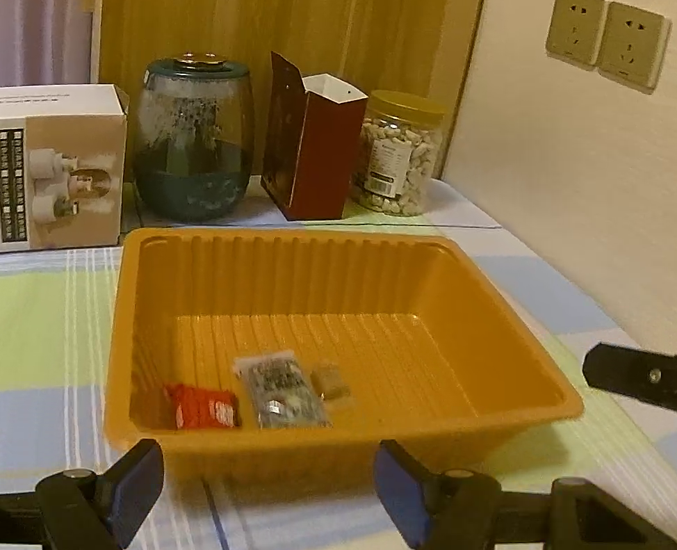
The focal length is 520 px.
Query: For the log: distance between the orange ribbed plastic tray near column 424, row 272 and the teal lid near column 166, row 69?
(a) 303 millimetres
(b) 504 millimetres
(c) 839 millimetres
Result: a
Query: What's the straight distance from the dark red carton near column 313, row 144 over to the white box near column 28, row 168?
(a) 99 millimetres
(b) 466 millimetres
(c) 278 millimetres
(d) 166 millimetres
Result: c
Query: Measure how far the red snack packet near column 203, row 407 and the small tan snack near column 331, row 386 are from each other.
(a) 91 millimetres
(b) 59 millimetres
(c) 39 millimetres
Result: a
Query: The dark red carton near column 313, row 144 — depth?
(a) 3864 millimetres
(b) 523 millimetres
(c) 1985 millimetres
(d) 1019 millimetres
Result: b
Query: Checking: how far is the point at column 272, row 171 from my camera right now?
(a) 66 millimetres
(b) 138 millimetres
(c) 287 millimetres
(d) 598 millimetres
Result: d
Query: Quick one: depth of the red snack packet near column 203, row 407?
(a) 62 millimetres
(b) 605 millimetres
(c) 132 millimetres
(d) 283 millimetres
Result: d
